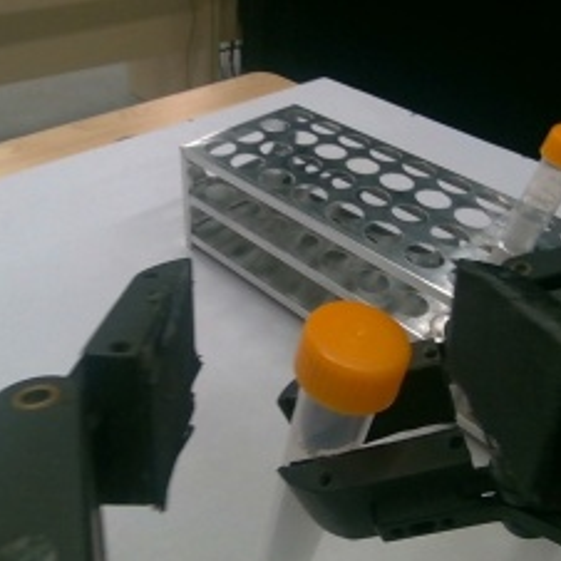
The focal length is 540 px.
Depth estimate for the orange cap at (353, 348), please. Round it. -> 10 centimeters
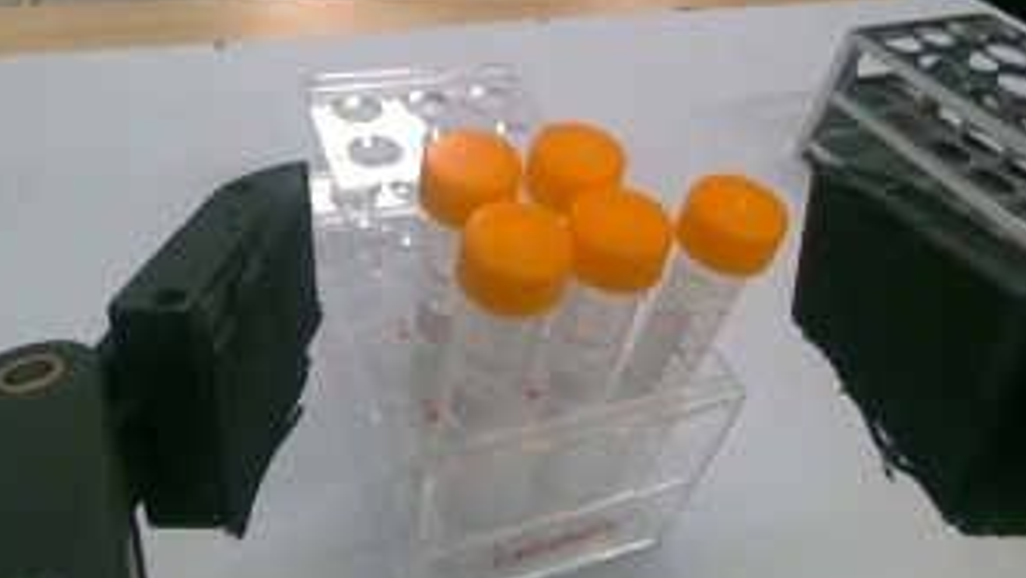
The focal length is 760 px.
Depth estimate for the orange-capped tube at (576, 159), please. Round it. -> 16 centimeters
